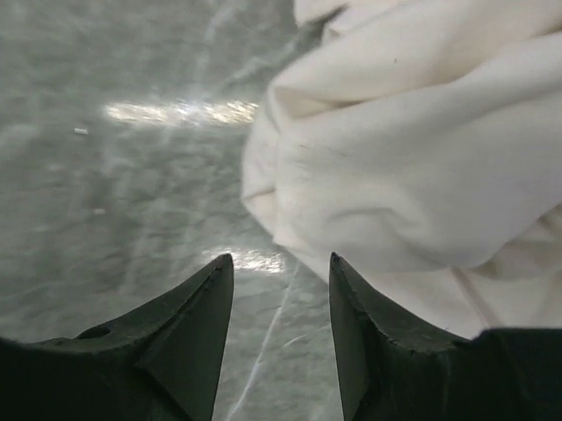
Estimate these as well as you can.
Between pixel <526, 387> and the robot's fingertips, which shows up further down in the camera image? Pixel <526, 387>.
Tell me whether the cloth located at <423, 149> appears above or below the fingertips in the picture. Above.
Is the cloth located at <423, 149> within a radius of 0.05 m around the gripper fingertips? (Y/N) N.
